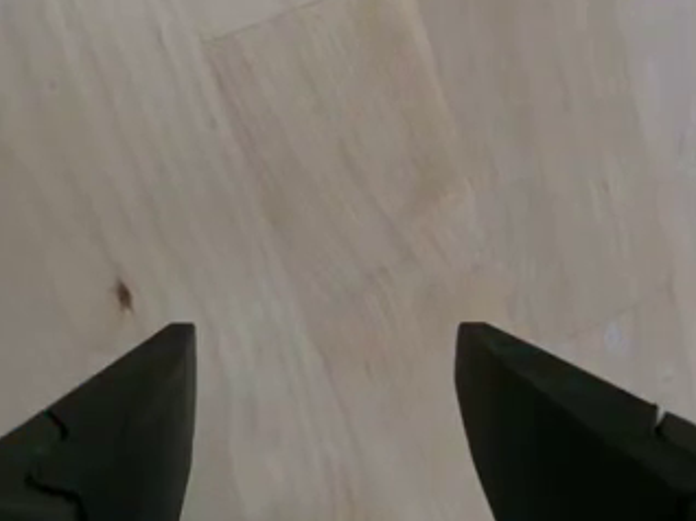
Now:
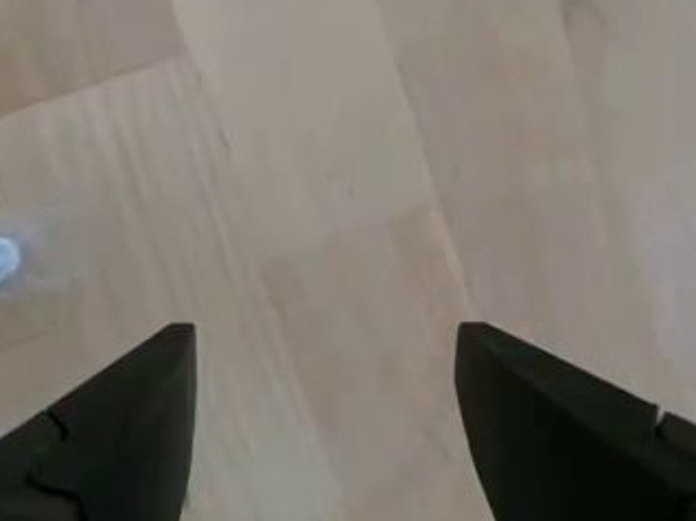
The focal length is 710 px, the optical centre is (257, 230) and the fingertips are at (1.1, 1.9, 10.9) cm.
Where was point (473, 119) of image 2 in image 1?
out of view
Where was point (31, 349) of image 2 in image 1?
out of view
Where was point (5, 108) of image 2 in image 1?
out of view
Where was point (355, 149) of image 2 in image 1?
out of view
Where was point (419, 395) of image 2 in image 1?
[382, 195]
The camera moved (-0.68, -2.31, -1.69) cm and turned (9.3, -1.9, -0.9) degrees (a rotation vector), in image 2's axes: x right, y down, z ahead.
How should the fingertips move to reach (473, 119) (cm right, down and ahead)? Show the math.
Match in image 1: out of view, so can't triangulate
Depth by eye ≈ 17.1 cm
Right of the camera = (x - centre x) * depth / focal length = (473 - 257) * 17.1 / 710 = 5.2 cm
Down from the camera = (y - centre y) * depth / focal length = (119 - 230) * 17.1 / 710 = -2.7 cm
Offset = (right, down, depth) - fingertips = (5.2, -2.7, 17.1) - (1.1, 1.9, 10.9) = (4.1, -4.6, 6.2) cm
Between the fingers? no
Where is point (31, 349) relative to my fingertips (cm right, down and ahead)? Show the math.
Match in image 1: out of view, so can't triangulate
Depth by eye ≈ 15.2 cm
Right of the camera = (x - centre x) * depth / focal length = (31 - 257) * 15.2 / 710 = -4.8 cm
Down from the camera = (y - centre y) * depth / focal length = (349 - 230) * 15.2 / 710 = 2.5 cm
Offset = (right, down, depth) - fingertips = (-4.8, 2.5, 15.2) - (1.1, 1.9, 10.9) = (-5.9, 0.6, 4.3) cm
Between the fingers? no
